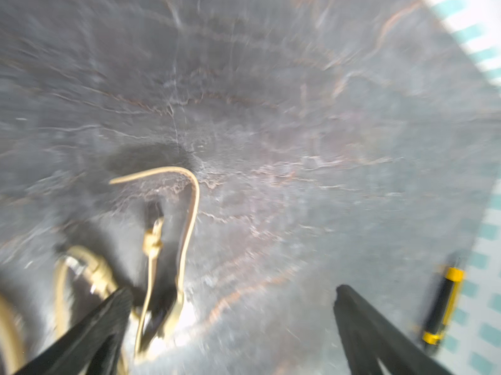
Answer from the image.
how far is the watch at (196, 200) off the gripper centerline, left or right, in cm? 2.4 cm to the left
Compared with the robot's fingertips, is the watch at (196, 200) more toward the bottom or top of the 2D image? top
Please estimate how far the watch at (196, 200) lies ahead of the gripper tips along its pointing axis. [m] 0.060 m
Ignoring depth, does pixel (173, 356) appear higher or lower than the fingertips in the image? lower
